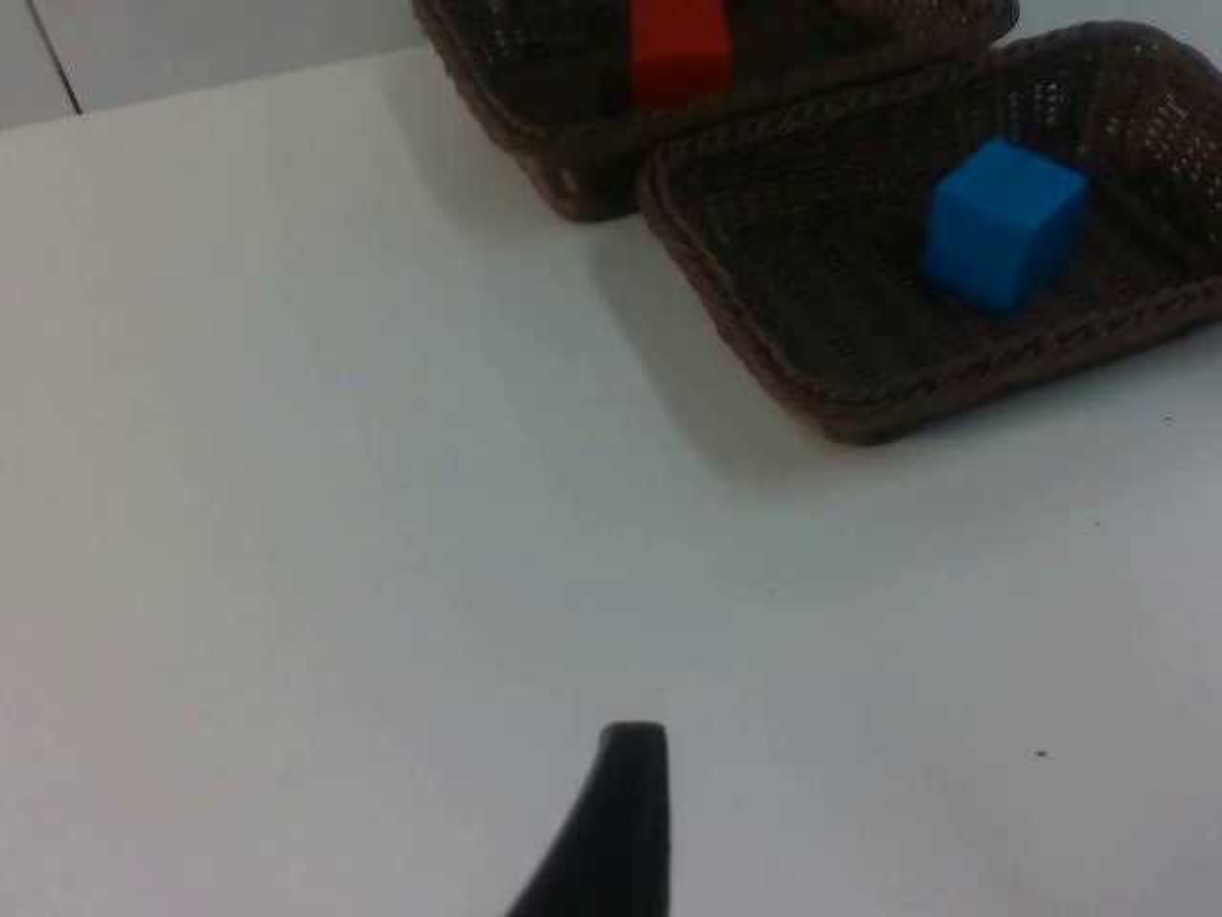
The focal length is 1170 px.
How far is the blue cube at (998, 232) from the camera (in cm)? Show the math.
True span ≈ 7.0 cm
Opposite edges: (970, 299), (1032, 153)
Span in the image = √((1032 - 970)² + (299 - 153)²) = 159 px
Distance from the camera = focal length · true span / span in the image = 1170 · 7.0 / 159 = 51.5 cm
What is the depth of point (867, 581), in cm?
47.2
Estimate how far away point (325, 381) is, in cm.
55.5
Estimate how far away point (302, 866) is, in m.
0.41
